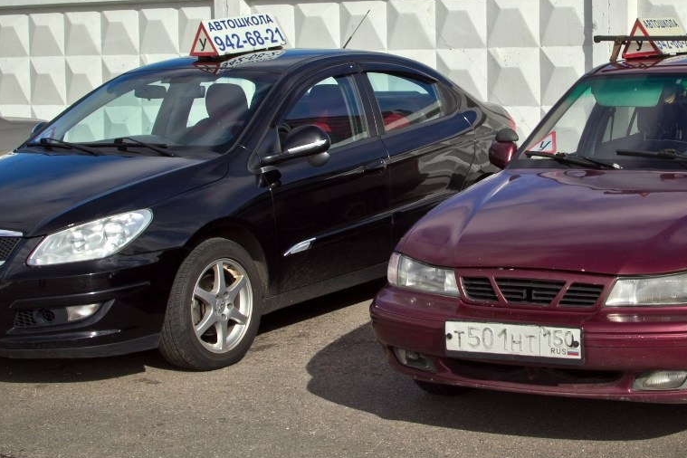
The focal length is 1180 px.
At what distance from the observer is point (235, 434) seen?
4.91 meters

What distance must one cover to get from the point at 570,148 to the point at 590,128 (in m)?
0.16

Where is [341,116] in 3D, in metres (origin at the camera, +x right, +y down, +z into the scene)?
(-0.01, -0.67, 6.95)

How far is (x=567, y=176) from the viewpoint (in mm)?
5417

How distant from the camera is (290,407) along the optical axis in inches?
208

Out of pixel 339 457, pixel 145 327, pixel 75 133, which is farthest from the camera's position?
pixel 75 133

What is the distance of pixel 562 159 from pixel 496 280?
136 centimetres

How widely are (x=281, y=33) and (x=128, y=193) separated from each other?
2.63 metres

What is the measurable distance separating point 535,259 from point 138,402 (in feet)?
6.67

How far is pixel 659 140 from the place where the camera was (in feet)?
18.4

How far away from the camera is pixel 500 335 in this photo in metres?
4.46

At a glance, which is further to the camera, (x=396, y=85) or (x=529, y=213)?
(x=396, y=85)

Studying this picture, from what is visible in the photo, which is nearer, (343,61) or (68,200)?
(68,200)

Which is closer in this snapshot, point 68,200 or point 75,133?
point 68,200

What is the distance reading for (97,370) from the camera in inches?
239

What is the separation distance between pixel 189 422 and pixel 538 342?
1.60 meters

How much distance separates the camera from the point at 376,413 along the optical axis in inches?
203

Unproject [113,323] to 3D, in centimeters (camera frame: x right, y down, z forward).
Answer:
(-106, 43, 552)

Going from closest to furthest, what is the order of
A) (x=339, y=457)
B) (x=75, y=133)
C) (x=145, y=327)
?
1. (x=339, y=457)
2. (x=145, y=327)
3. (x=75, y=133)

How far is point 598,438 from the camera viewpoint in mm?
4695

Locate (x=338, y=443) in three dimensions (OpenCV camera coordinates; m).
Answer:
(-0.02, 0.85, 4.75)

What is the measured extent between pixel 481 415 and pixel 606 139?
160 centimetres

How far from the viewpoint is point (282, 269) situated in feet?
20.8
